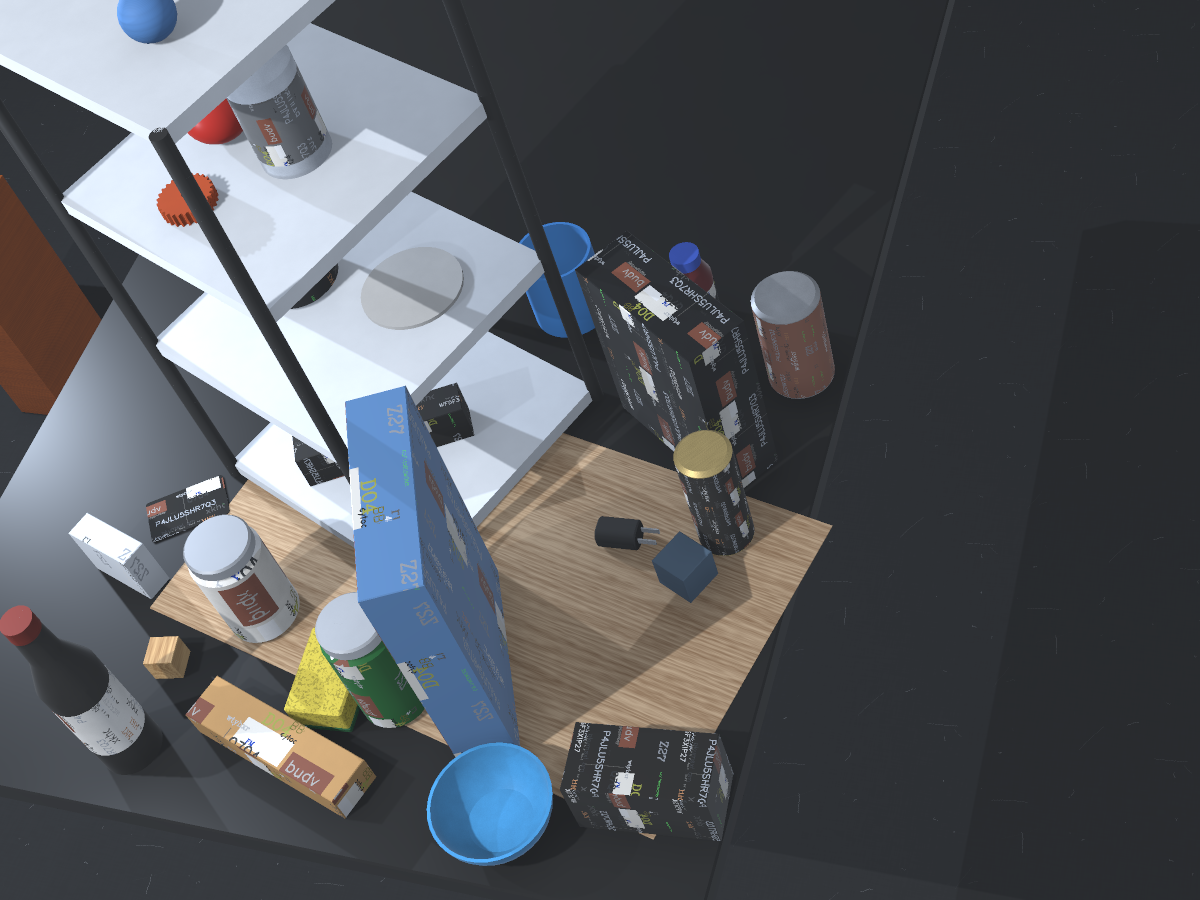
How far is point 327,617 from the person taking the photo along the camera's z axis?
1534 mm

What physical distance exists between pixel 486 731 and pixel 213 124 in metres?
0.567

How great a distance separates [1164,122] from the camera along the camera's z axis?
3.040m

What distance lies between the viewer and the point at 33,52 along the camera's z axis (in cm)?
132.8

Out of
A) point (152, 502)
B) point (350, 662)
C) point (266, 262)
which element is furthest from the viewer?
point (152, 502)

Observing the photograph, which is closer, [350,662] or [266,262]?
[266,262]

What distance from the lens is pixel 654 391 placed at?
1657 millimetres

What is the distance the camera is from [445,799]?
5.024 feet

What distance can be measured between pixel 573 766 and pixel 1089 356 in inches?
62.59

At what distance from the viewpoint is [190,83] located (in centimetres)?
126.1

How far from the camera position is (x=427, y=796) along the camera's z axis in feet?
5.137

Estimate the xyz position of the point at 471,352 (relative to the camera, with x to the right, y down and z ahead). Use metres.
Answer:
(-0.135, -0.102, 1.851)

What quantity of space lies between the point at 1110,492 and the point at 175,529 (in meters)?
1.444

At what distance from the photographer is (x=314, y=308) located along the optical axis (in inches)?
65.39

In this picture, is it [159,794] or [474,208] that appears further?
[474,208]

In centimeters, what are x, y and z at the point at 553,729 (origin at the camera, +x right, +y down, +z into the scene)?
(-4.2, 25.0, 157.7)

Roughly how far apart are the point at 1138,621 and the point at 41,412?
6.412 ft
